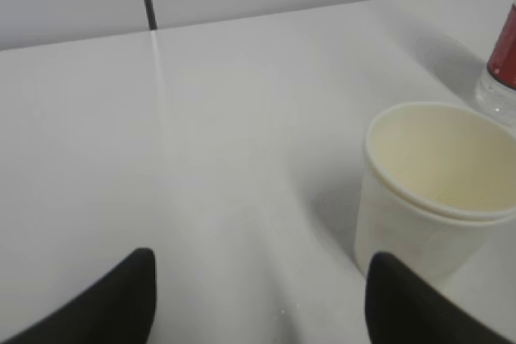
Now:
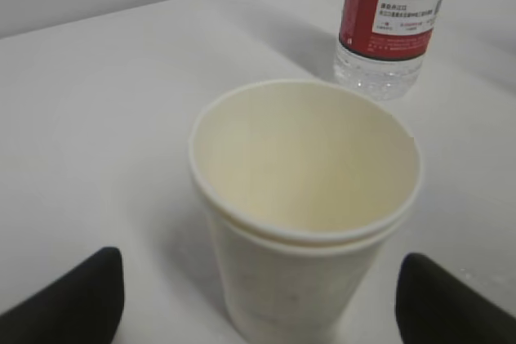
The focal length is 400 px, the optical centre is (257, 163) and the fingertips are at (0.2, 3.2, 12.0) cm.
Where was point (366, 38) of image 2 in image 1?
[514, 72]
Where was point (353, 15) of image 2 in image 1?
[506, 50]
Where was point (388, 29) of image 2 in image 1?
out of view
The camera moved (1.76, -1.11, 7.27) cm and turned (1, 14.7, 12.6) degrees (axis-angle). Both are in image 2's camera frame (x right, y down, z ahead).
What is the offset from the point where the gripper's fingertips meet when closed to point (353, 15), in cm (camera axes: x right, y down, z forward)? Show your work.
Match in image 1: (506, 50)
Lens distortion: small
With the camera's turn undone = (506, 50) rotated by (-1, -14.7, -12.6) degrees = (355, 33)
Parallax in y = 33 - 15 = 18 px
Pixels from centre = 33 - 163 = -130 px
Depth = (focal length * move down - pixels from centre * move ahead) / parallax = (400 * (-1.11) - (-130) * 7.27) / 18 = (-444 - (-945.1)) / 18 = 501.1 / 18 = 27.8 cm
Right of the camera ~ 6.7 cm
Down from the camera ~ -10.1 cm
Offset = (right, down, depth) - fingertips = (6.7, -10.1, 27.8) - (0.2, 3.2, 12.0) = (6.5, -13.3, 15.8) cm
Is that point where the fingertips would close? no
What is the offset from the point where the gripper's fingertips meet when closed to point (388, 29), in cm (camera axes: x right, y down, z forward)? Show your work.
Match in image 1: out of view, so can't triangulate
Depth by eye ~ 26.0 cm
Right of the camera ~ 8.4 cm
Down from the camera ~ -8.6 cm
Offset = (right, down, depth) - fingertips = (8.4, -8.6, 26.0) - (0.2, 3.2, 12.0) = (8.2, -11.8, 14.0) cm
Is that point where the fingertips would close? no
